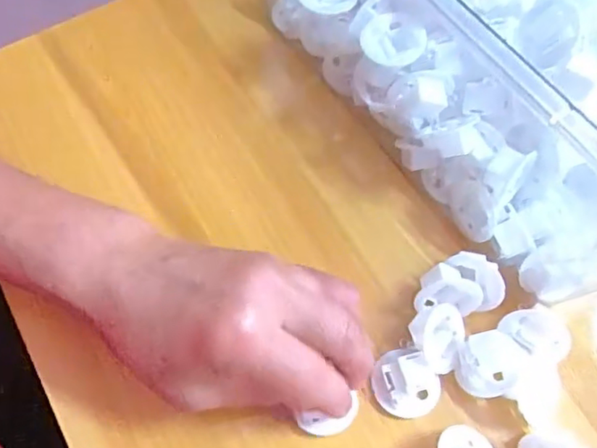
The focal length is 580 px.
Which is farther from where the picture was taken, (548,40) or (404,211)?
(404,211)

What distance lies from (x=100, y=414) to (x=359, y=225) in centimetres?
16.5

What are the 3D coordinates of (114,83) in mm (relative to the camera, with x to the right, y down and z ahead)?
(-114, -87, 356)

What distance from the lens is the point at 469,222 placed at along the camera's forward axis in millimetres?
310

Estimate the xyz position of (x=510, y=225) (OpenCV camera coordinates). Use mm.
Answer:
(109, 1, 297)

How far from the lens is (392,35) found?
11.71 inches

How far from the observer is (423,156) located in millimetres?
314

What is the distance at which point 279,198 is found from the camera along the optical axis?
1.077ft

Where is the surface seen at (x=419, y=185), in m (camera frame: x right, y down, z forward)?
(0.069, -0.022, 0.330)

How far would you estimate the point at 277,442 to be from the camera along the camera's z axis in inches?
10.75

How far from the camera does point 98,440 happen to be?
0.272 m

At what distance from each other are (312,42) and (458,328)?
0.188 meters

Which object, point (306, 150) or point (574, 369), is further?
point (306, 150)

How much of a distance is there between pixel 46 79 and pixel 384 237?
0.757 ft

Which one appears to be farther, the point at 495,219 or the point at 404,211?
the point at 404,211

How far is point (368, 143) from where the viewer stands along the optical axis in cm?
34.4

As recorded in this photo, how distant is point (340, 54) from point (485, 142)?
3.98 inches

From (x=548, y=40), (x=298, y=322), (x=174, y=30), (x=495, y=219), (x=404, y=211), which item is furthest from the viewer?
(x=174, y=30)

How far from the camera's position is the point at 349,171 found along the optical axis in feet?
1.106

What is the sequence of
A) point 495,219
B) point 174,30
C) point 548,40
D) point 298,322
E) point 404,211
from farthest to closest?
point 174,30, point 404,211, point 495,219, point 548,40, point 298,322

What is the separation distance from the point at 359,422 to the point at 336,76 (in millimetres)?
198

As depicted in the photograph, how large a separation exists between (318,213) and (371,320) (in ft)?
0.222

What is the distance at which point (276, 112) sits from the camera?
352mm
